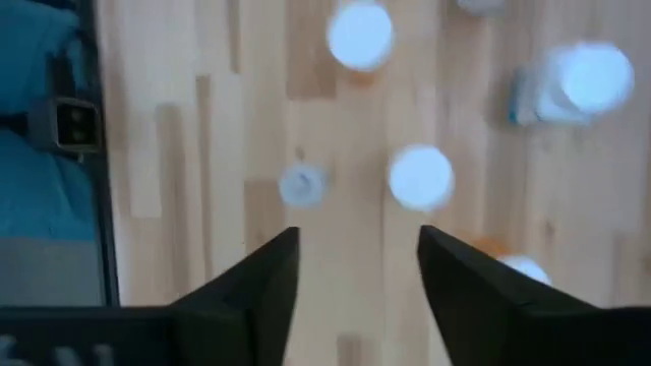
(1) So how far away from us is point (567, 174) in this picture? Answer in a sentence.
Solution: The range from the camera to point (567, 174) is 28.4 cm.
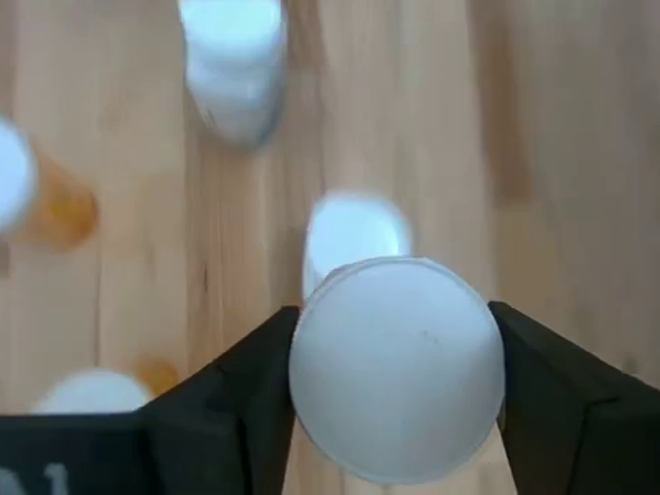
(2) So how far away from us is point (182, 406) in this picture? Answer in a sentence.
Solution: The range from the camera to point (182, 406) is 6.1 cm.
